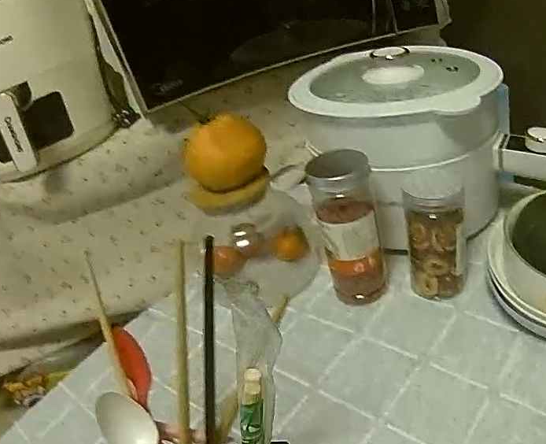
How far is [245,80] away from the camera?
26.94 inches

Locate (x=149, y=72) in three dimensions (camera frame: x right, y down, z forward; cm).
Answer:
(-15.7, -20.1, 60.3)

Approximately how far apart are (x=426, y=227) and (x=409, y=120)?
3.89 inches

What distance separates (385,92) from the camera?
18.79 inches

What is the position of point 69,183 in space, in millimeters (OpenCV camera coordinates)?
(-299, -67, 679)

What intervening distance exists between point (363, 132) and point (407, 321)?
0.606 feet

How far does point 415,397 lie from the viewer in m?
0.38

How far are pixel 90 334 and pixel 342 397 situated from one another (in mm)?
544

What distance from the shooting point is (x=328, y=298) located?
50.3 cm

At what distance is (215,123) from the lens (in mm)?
465

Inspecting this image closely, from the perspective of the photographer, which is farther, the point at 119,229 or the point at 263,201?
the point at 119,229

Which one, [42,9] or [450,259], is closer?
[450,259]

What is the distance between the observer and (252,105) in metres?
0.70

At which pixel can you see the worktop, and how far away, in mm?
(489, 411), 344 mm

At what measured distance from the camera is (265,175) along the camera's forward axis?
19.37 inches

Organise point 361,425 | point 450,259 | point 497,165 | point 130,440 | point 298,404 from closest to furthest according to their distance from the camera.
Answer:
point 130,440
point 361,425
point 298,404
point 450,259
point 497,165

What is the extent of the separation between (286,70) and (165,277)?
36.7 centimetres

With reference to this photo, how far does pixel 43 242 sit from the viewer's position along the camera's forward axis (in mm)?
704
